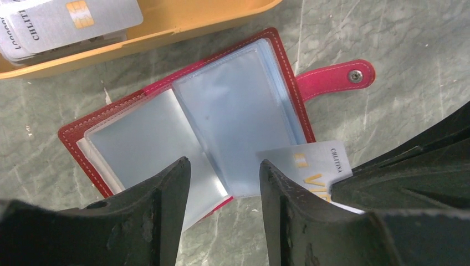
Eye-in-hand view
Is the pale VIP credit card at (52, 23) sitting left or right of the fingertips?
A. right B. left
B. left
